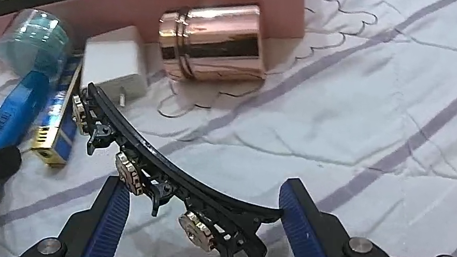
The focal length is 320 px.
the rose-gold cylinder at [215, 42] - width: 54 mm
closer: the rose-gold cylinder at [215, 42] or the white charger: the rose-gold cylinder
